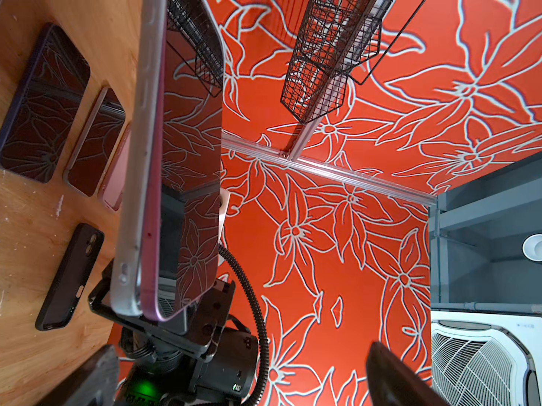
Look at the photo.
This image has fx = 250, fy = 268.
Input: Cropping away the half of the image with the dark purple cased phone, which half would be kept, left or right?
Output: Right.
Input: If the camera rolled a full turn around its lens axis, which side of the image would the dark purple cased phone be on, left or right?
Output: Left.
